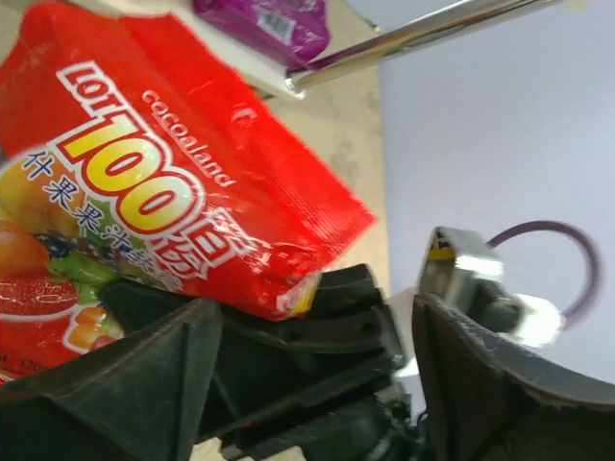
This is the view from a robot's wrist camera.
Query: Which horizontal direction does the red pouch near (x=138, y=178) take toward the purple pouch near (x=280, y=26) in this image, right or left?
A: right B: left
Result: A: right
Query: Looking from the red pouch near (x=138, y=178) in the image, is the purple pouch near (x=280, y=26) up or down?
A: up B: down
Result: A: up
Query: Would a robot that picked up the red pouch near (x=138, y=178) and carried it to the purple pouch near (x=280, y=26) need to move it farther from the camera or closer to the camera?
A: closer B: farther
Result: B: farther
